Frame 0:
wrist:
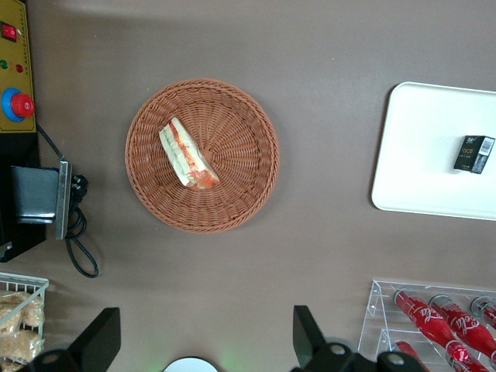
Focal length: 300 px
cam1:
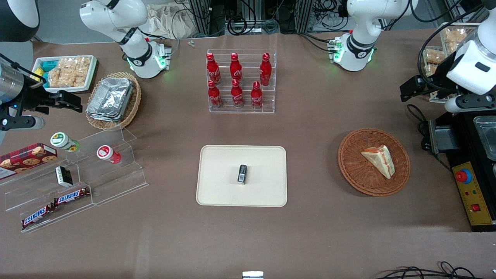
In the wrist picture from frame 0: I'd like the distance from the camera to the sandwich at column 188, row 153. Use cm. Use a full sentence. The range from the camera to the sandwich at column 188, row 153 is 51 centimetres.
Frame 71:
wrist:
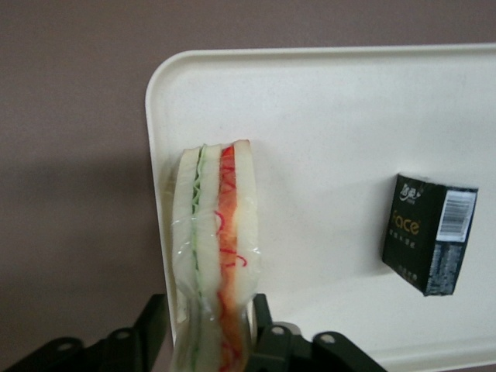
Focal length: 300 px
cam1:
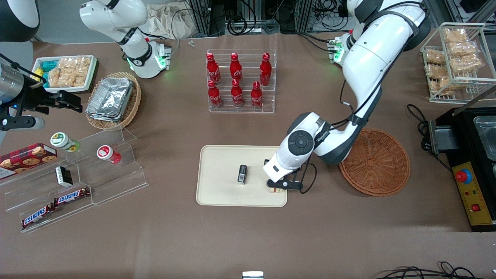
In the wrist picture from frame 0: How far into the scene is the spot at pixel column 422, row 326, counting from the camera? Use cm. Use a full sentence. The spot at pixel column 422, row 326 is at a depth of 59 centimetres.
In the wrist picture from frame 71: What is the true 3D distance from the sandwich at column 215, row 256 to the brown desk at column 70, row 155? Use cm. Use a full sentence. distance from the sandwich at column 215, row 256 to the brown desk at column 70, row 155 is roughly 14 centimetres
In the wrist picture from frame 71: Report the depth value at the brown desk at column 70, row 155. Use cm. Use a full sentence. From where the picture was taken, the brown desk at column 70, row 155 is about 21 centimetres away.
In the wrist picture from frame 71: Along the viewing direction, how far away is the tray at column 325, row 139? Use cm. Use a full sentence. The tray at column 325, row 139 lies at roughly 22 centimetres from the camera.
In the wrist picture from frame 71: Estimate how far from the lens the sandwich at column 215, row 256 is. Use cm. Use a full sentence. The depth of the sandwich at column 215, row 256 is 14 centimetres.
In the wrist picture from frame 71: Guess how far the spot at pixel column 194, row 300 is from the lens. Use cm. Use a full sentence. The range from the camera to the spot at pixel column 194, row 300 is 14 centimetres.
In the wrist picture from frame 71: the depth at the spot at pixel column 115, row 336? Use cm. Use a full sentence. The spot at pixel column 115, row 336 has a depth from the camera of 11 centimetres.
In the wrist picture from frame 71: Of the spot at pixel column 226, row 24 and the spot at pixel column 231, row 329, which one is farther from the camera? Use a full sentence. In terms of distance to the camera, between the spot at pixel column 231, row 329 and the spot at pixel column 226, row 24 the larger belongs to the spot at pixel column 226, row 24.
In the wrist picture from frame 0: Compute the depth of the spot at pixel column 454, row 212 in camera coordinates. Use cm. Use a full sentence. The spot at pixel column 454, row 212 appears at a camera distance of 66 centimetres.
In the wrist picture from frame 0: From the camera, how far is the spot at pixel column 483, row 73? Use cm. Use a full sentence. From the lens, the spot at pixel column 483, row 73 is about 60 centimetres away.
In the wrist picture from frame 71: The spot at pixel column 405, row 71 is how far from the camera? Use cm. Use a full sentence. The spot at pixel column 405, row 71 is at a depth of 22 centimetres.
